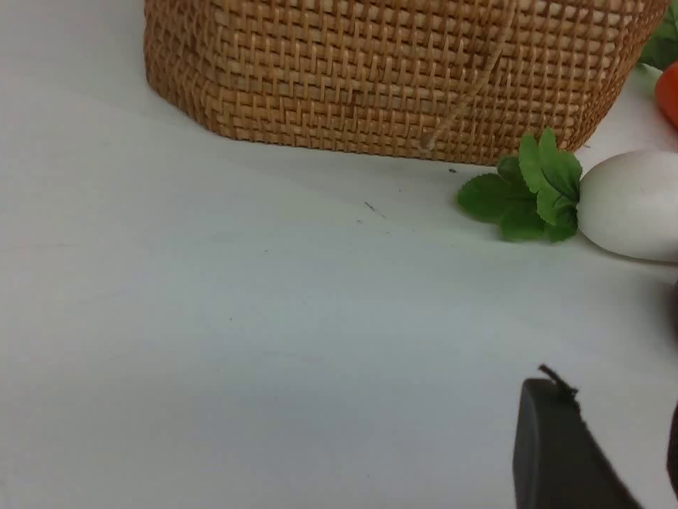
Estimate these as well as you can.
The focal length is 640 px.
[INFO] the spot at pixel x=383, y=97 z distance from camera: 30.7 centimetres
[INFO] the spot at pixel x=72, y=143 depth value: 29.8 centimetres
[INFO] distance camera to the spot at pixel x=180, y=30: 29.8 centimetres
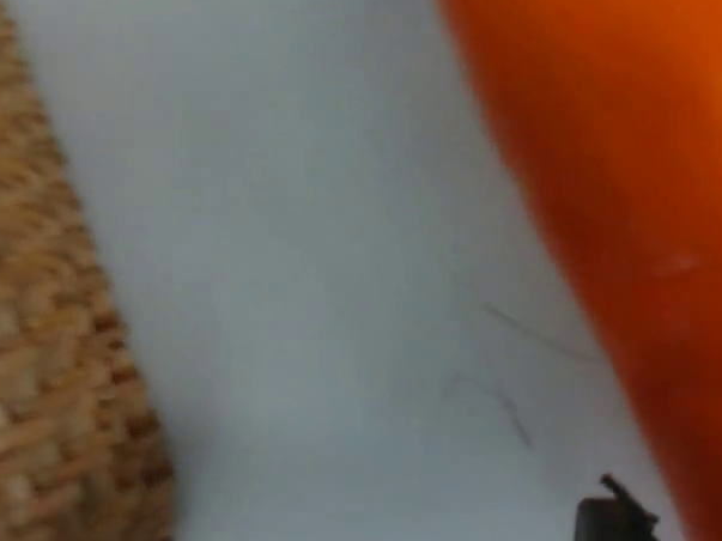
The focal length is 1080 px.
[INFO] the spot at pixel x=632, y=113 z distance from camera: 11.5 centimetres
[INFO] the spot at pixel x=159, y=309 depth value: 15.4 centimetres
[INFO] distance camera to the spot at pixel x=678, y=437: 12.2 centimetres
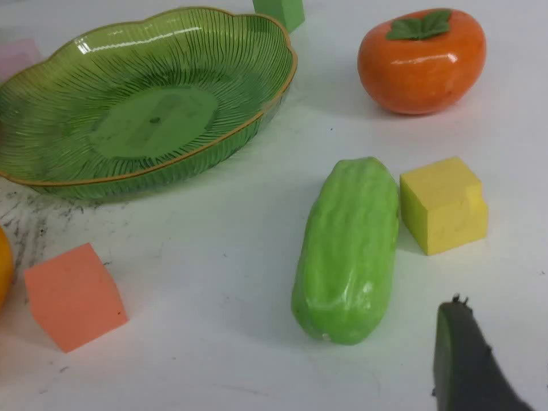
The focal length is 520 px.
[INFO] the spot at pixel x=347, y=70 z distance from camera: 44.1 centimetres
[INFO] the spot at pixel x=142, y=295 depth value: 30.0 centimetres
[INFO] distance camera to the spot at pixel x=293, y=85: 44.1 centimetres
